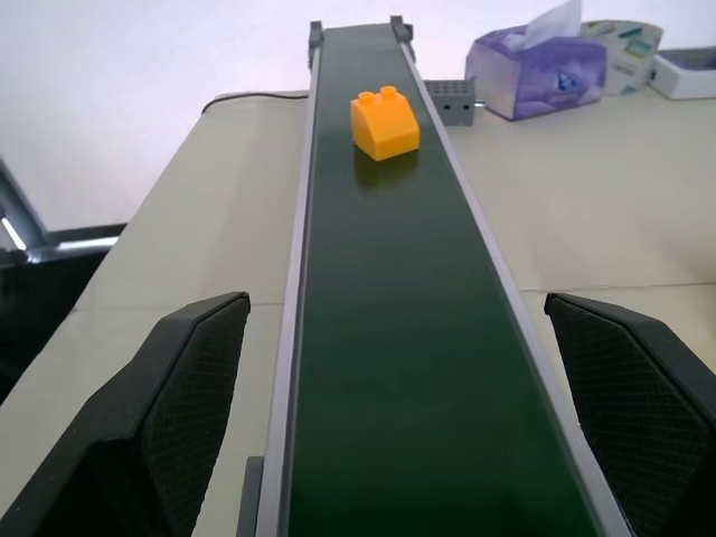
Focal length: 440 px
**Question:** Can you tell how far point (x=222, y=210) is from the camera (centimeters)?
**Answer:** 38 cm

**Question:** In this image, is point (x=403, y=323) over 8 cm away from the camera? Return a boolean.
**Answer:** true

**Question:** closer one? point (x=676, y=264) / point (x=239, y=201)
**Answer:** point (x=676, y=264)

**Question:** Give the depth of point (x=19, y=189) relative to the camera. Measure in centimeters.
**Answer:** 94 cm

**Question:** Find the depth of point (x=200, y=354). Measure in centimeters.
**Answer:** 7 cm

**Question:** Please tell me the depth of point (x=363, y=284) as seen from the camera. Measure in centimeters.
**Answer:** 18 cm

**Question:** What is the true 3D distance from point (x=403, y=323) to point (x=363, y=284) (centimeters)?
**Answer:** 3 cm

